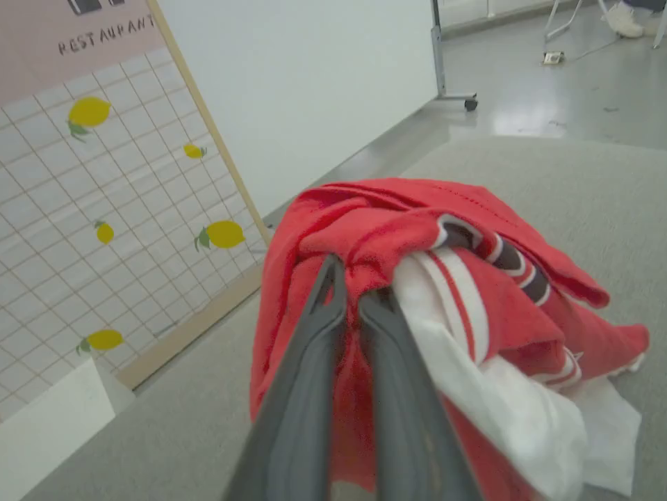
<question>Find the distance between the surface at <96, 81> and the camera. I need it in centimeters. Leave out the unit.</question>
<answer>58.3</answer>
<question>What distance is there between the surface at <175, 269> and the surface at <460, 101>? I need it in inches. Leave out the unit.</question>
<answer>60.2</answer>
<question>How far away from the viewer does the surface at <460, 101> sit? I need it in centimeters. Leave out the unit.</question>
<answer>163.9</answer>
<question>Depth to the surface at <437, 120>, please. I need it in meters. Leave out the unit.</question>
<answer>1.567</answer>
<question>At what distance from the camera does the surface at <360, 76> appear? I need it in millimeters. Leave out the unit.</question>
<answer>1226</answer>
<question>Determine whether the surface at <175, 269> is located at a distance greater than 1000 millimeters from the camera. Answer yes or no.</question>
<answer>No</answer>
